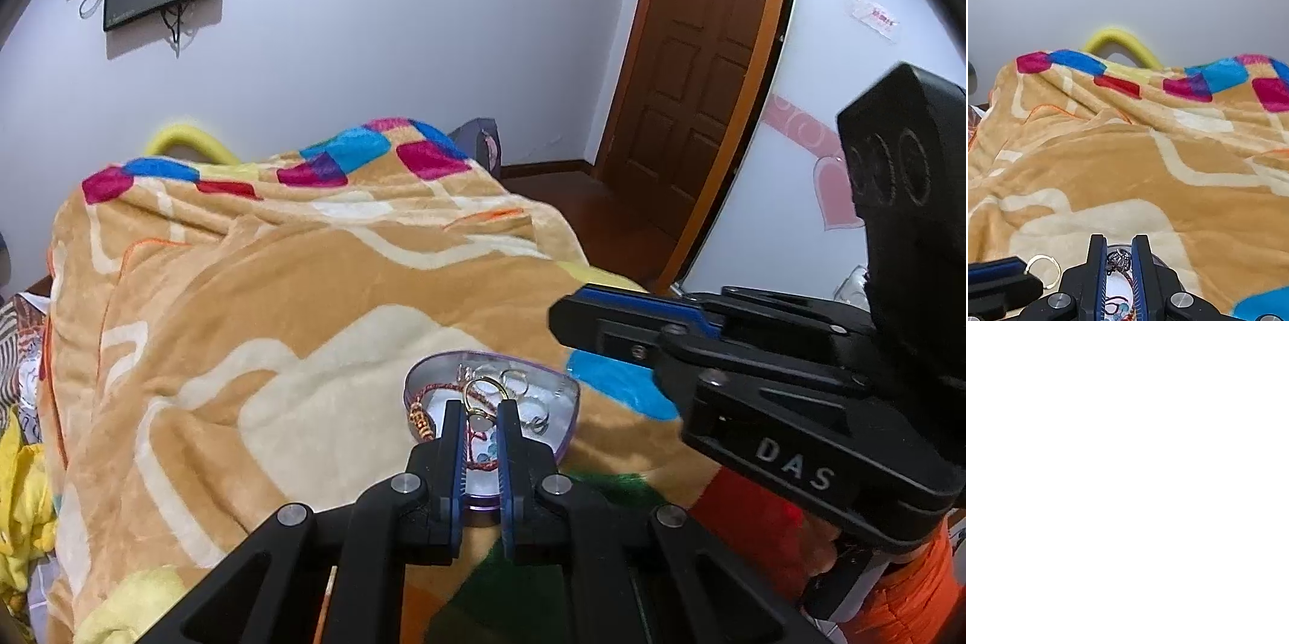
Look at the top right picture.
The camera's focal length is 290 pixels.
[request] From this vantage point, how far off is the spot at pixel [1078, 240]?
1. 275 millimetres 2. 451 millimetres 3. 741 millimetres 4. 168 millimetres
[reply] 1
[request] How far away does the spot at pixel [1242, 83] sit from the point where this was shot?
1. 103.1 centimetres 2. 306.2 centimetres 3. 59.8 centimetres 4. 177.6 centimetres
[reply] 3
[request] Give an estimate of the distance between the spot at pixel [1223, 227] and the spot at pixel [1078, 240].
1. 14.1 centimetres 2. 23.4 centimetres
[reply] 1
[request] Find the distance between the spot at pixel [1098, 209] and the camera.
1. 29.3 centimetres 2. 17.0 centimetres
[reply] 1
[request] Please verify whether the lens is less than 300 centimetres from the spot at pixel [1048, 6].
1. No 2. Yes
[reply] 2
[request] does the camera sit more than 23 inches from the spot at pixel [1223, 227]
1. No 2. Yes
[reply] 1
